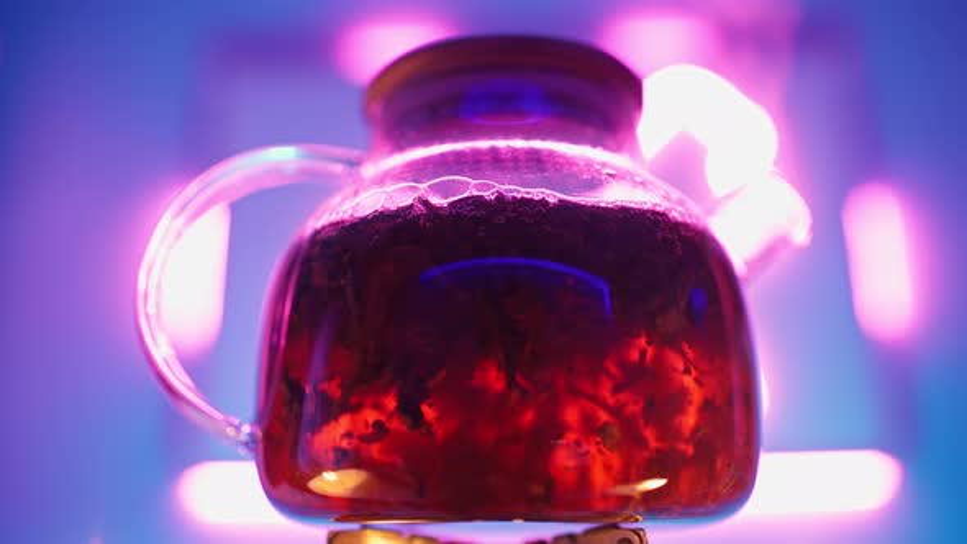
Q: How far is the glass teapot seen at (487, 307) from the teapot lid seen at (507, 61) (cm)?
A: roughly 7.7 centimetres
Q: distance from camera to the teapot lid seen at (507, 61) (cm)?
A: roughly 33.6 centimetres
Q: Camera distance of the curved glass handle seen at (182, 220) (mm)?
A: roughly 359 millimetres
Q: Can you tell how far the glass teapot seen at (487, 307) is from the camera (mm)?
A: roughly 300 millimetres
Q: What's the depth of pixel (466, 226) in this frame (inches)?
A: roughly 12.4 inches
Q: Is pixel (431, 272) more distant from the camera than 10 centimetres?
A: yes
